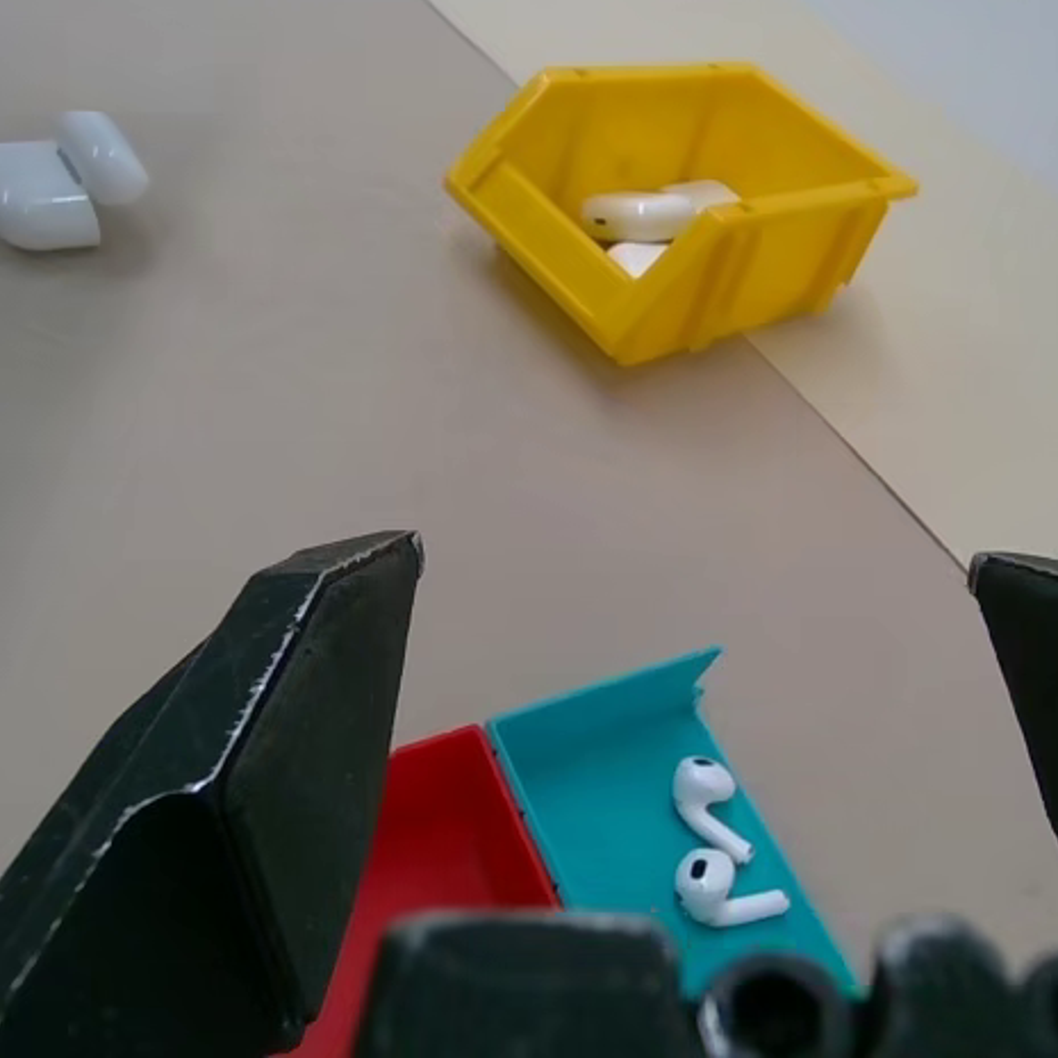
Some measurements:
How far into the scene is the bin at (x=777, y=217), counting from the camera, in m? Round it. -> 0.36 meters
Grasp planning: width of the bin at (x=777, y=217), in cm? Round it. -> 16 centimeters
